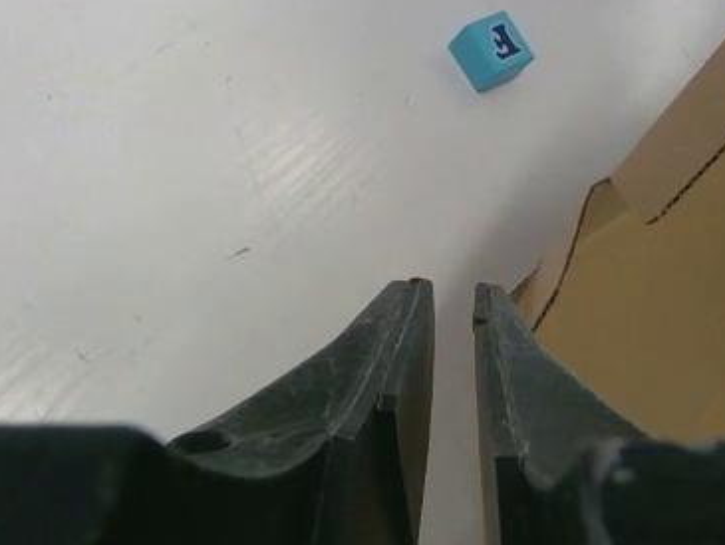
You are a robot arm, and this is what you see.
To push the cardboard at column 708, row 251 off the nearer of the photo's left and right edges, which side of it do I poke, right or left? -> left
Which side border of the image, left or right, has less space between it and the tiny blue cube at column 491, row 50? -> right
